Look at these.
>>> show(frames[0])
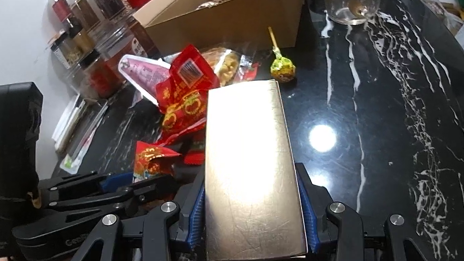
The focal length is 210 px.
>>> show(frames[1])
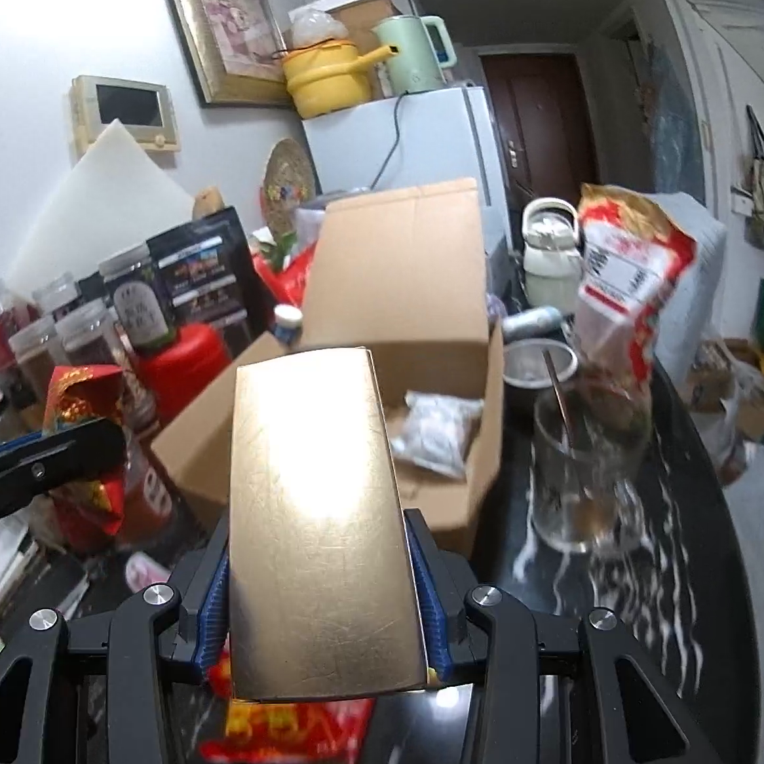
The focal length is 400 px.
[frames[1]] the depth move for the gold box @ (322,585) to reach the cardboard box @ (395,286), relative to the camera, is farther
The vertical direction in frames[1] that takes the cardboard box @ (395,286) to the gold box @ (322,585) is down.
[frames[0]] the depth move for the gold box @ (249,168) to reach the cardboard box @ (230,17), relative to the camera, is farther
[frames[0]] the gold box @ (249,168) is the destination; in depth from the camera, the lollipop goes closer
